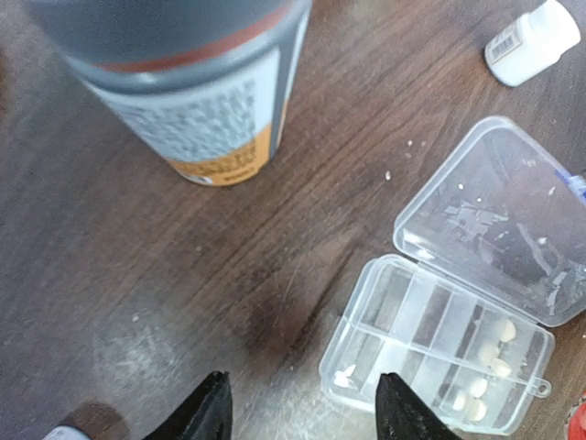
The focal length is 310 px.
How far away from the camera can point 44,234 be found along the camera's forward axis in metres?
0.11

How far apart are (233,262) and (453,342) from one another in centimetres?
11.0

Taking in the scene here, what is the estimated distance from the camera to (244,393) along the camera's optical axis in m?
0.12

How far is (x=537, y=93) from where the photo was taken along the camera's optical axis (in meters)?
0.16

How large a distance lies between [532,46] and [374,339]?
17.7 centimetres

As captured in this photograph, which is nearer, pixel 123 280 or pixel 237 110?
pixel 237 110

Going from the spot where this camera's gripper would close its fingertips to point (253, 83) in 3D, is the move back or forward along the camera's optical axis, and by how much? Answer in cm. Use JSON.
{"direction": "back", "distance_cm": 3.6}

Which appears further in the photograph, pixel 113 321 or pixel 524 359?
pixel 524 359

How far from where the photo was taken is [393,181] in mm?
138

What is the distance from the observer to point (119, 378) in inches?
4.49

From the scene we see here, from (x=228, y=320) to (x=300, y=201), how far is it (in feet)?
0.19

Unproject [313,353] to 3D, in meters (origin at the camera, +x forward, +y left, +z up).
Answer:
(0.128, -0.005, -0.054)

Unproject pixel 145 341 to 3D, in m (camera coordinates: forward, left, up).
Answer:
(0.117, 0.068, -0.049)

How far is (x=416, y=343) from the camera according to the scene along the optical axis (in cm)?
12.6

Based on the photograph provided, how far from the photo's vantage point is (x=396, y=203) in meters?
0.14

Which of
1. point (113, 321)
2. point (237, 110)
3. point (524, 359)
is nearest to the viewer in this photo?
point (237, 110)

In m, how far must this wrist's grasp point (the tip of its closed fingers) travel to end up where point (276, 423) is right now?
0.05

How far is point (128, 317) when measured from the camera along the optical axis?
4.61 inches

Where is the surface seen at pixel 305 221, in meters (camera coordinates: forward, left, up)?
(0.131, -0.002, 0.003)

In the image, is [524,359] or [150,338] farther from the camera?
[524,359]

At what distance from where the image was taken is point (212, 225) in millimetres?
125

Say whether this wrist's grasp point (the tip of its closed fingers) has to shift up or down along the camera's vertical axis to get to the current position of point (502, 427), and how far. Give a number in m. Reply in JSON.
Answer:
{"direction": "down", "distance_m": 0.075}

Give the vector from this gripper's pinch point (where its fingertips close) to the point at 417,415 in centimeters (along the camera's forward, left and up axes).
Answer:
(-2.8, -2.9, 0.6)

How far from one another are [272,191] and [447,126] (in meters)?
0.10

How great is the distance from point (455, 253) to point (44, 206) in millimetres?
192

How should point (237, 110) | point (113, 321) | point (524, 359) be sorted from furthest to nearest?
point (524, 359)
point (113, 321)
point (237, 110)

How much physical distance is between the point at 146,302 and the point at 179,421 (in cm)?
6.9
